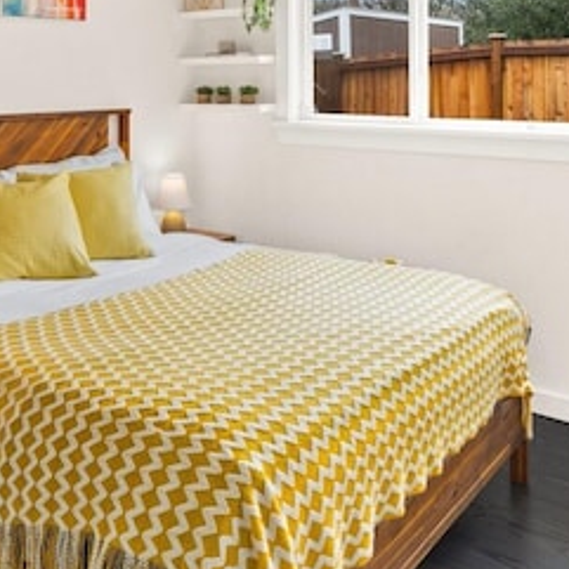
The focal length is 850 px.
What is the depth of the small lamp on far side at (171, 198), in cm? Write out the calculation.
Edge pixels: (171, 171), (175, 232)
Actual size: about 32.2 cm
Size in pixels = sqrt((175 - 171)^2 + (232 - 171)^2) = 61 px
Distance from the camera = focal length * actual size / size in pixels = 850 * 32.2 / 61 = 448.7 cm
